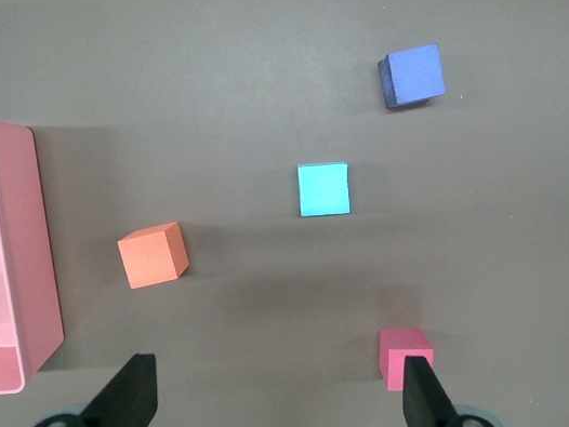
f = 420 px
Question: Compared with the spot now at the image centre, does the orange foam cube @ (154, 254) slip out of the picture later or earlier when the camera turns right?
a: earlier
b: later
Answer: a

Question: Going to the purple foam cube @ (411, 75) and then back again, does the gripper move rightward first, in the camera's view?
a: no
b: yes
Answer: b

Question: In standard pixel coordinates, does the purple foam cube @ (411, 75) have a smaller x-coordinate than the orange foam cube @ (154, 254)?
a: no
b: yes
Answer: a

